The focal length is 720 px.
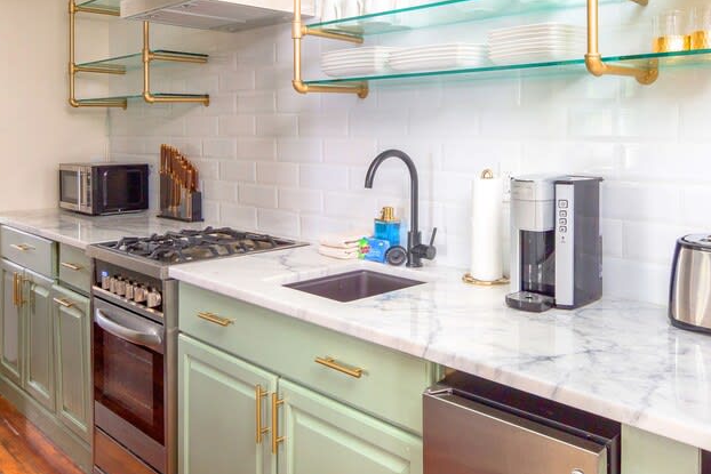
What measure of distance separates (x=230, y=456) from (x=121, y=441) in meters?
0.72

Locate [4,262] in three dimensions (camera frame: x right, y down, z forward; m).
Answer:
(-1.78, 0.12, 3.76)

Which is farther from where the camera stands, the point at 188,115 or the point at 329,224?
the point at 188,115

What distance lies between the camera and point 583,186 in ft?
5.70

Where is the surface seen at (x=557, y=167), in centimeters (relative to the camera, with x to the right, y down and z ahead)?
(58, -20, 202)

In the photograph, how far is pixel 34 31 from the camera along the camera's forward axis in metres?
3.97

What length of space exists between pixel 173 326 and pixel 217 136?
1334 mm

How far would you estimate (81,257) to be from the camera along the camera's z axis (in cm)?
292

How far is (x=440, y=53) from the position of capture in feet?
6.60

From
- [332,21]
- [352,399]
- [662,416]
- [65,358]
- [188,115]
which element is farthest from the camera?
[188,115]

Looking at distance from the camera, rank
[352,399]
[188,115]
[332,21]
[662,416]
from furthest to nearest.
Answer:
[188,115] > [332,21] > [352,399] > [662,416]

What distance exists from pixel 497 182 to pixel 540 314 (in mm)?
498

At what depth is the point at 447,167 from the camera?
2335 mm

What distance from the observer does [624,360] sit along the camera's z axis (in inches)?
53.3

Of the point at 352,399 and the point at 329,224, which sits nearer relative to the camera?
the point at 352,399

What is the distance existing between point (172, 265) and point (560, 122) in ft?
4.22

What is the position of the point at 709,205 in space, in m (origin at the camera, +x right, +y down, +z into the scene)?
(0.86, -0.08, 1.70)

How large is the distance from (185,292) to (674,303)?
1429 mm

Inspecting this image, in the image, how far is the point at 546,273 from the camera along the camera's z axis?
178cm

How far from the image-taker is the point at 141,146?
13.3 feet

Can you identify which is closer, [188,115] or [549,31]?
[549,31]

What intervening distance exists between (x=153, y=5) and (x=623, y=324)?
204cm

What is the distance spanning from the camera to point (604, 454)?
3.78 feet
